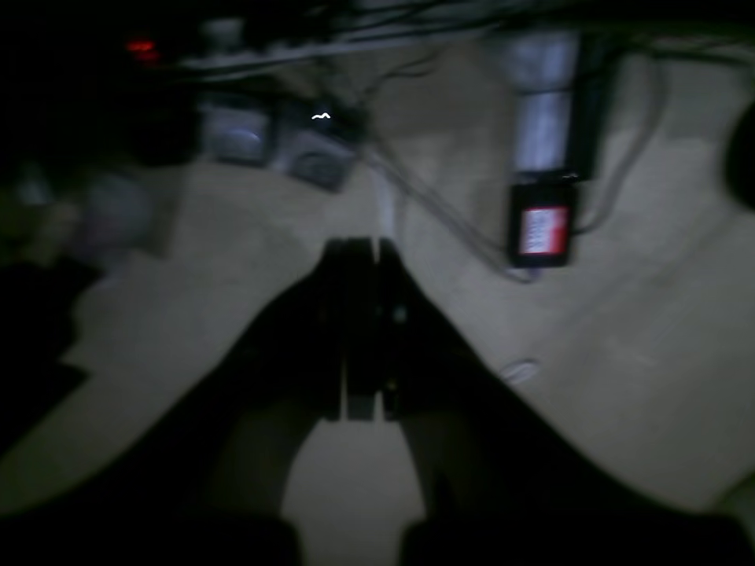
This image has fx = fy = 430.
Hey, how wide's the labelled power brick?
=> 9 cm.
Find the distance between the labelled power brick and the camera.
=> 65 cm.
